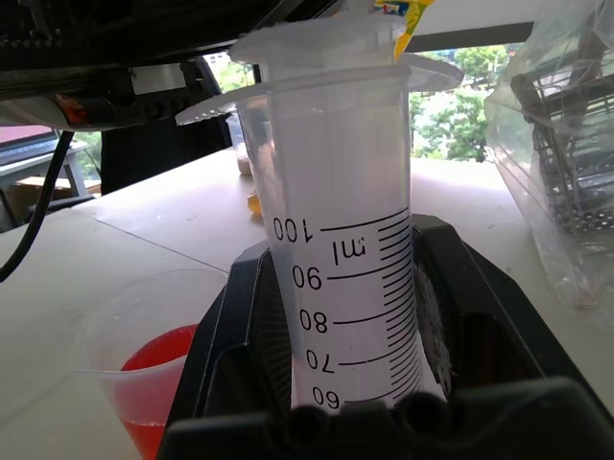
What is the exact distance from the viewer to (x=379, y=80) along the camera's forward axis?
7.0 cm

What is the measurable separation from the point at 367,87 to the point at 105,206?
59.1 cm

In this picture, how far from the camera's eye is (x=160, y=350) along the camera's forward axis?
0.20 metres

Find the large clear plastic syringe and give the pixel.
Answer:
(342, 260)

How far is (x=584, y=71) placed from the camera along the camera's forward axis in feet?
0.88

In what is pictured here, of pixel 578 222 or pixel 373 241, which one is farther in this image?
pixel 578 222

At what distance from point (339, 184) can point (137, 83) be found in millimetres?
65

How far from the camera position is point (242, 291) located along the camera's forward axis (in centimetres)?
7.6

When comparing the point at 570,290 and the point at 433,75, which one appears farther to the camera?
the point at 570,290

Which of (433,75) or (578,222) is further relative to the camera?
(578,222)

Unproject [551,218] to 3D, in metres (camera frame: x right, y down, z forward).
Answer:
(0.198, -0.009, 0.298)

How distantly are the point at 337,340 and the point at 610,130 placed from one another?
0.28 metres

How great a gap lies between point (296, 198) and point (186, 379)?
0.04 m

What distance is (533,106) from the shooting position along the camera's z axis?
0.921 feet

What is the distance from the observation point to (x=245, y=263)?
8.6 cm

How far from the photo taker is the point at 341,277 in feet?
0.25

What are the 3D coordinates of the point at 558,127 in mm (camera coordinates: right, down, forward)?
(185, -74, 270)

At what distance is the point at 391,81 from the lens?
7.1 centimetres
